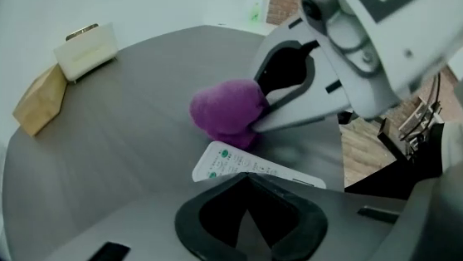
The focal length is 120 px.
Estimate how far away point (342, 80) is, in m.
0.082
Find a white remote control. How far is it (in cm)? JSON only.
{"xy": [220, 160], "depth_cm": 11.2}
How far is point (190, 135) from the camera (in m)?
0.155
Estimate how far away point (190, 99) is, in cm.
20.5
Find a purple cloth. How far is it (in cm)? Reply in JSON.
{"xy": [223, 109], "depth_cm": 11.5}
